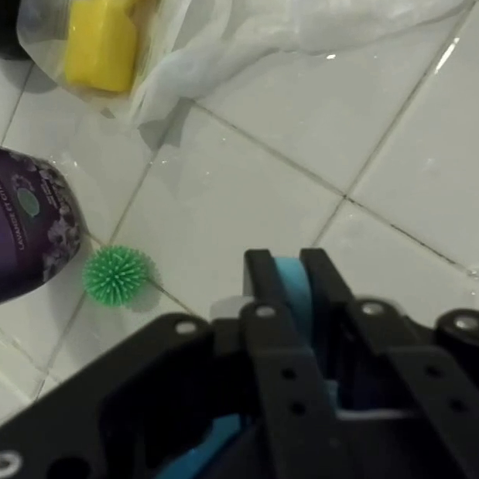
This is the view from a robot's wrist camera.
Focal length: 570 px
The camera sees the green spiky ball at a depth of 341 millimeters.
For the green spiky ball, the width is 35 millimeters.
